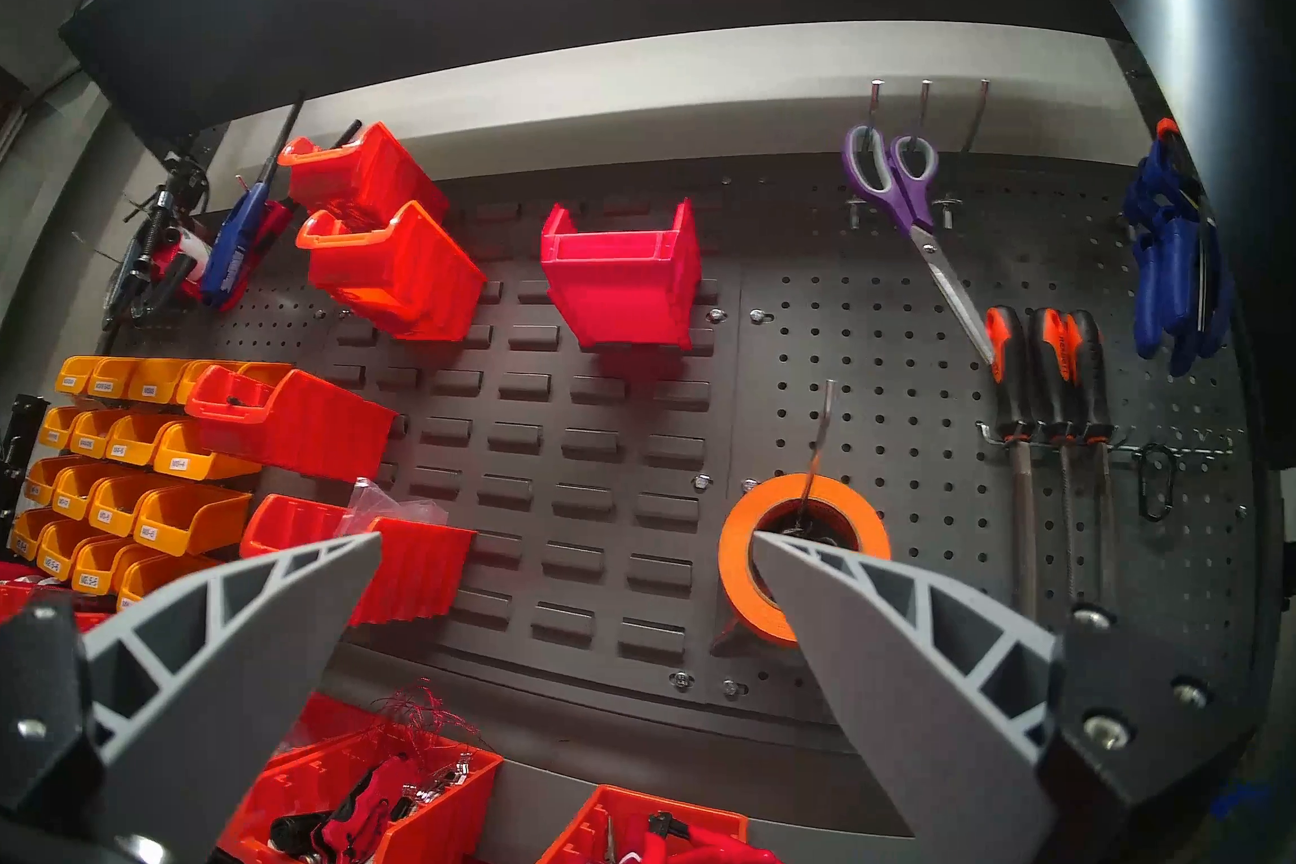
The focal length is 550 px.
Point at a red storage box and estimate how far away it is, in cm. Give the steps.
Position in the image: (309, 427)
Edges: (190, 394), (385, 443)
Size in pixels = √((385 - 190)² + (443 - 394)²) = 201 px
Real size ≈ 17.6 cm
Distance = focal length × real size / size in pixels = 550 × 17.6 / 201 = 48.2 cm
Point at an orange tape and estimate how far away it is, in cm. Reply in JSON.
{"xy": [776, 497], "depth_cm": 38.7}
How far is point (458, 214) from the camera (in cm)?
62.5
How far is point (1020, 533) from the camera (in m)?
0.346
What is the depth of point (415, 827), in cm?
28.2
